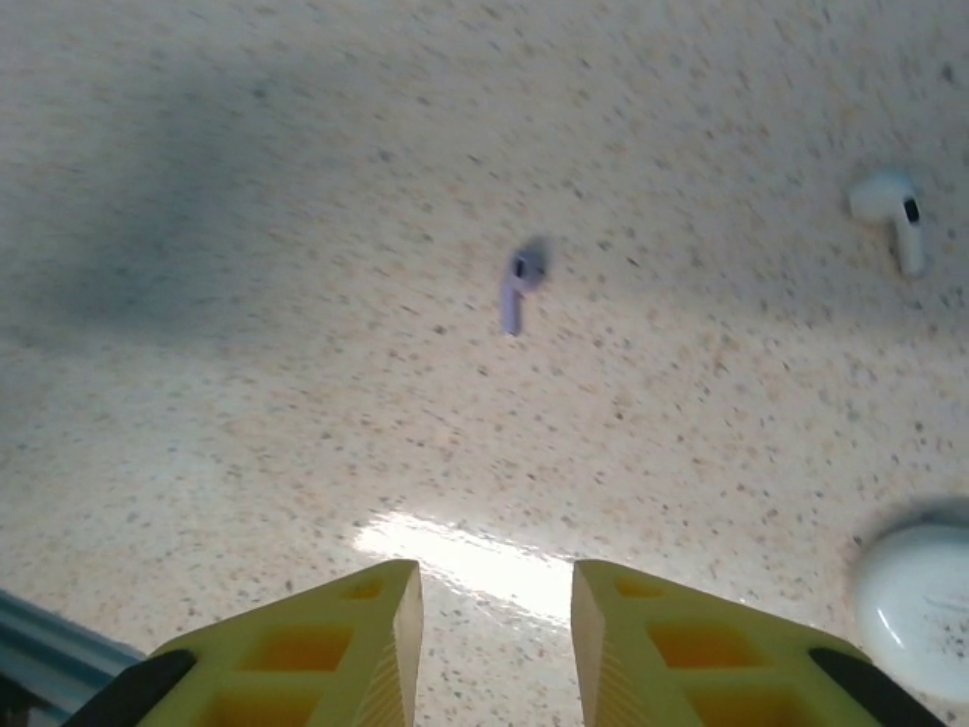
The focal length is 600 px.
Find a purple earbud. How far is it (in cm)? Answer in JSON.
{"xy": [526, 265], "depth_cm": 20.8}
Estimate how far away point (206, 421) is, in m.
0.279
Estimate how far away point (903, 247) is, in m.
0.174
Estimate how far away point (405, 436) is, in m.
0.243
